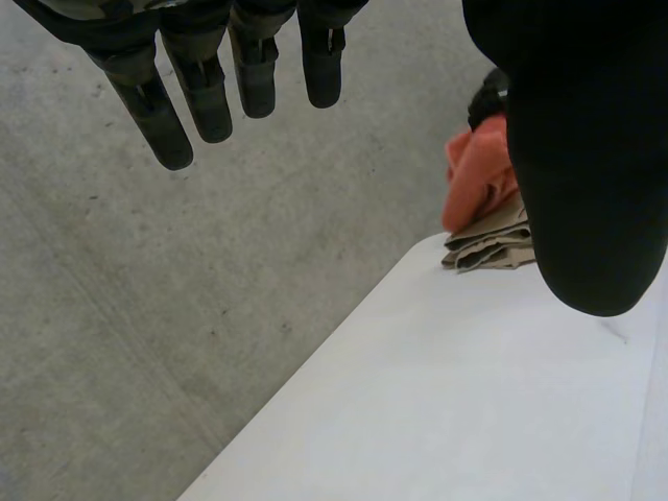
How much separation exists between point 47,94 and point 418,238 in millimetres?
799

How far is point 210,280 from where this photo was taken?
2.256ft

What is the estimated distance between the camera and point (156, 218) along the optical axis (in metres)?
0.654

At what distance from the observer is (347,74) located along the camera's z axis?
39.61 inches

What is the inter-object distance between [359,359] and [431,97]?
35.20 inches

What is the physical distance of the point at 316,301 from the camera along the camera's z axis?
2.664 ft

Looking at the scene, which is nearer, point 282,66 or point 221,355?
point 221,355

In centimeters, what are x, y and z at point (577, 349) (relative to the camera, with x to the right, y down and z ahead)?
(23.5, 9.2, 39.4)

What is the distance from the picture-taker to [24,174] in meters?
0.556

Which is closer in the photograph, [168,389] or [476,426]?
[476,426]

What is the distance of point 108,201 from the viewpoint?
0.614 meters

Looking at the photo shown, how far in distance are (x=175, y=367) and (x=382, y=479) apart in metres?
0.376

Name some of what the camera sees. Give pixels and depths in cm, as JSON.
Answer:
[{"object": "orange towel", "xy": [477, 184], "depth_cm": 65.4}, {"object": "khaki garment", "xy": [491, 245], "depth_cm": 64.6}]

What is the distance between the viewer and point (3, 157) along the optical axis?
54.6 centimetres

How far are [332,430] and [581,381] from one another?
0.288 meters

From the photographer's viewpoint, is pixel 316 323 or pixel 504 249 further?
pixel 316 323

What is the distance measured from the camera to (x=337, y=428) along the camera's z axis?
504 mm

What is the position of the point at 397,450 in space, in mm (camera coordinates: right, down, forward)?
(63, 198, 412)
